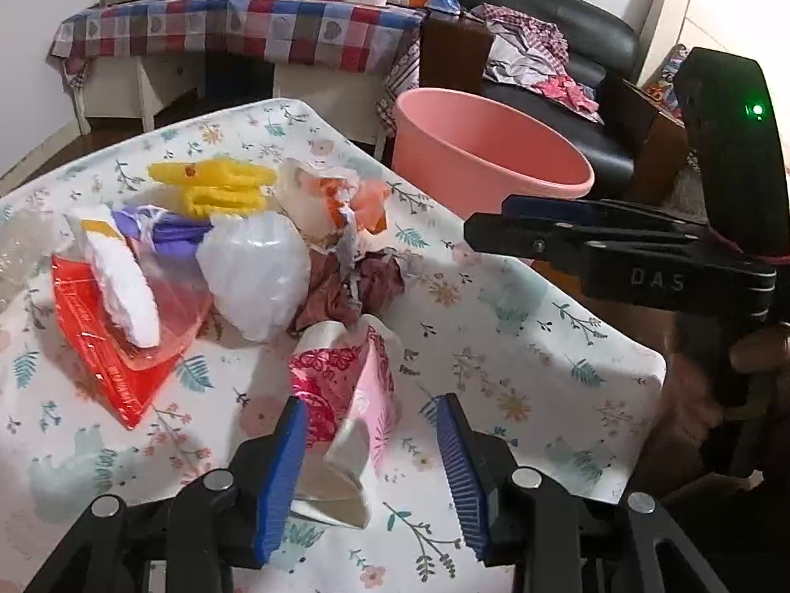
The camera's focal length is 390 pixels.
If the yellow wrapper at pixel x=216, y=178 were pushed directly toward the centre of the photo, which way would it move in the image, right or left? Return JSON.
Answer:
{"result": "right"}
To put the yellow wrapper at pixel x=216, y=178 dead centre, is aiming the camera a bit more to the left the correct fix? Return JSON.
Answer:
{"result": "yes"}
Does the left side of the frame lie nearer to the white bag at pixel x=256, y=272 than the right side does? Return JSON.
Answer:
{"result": "yes"}
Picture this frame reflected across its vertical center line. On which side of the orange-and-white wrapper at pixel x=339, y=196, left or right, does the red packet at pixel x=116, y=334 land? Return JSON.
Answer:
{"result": "right"}
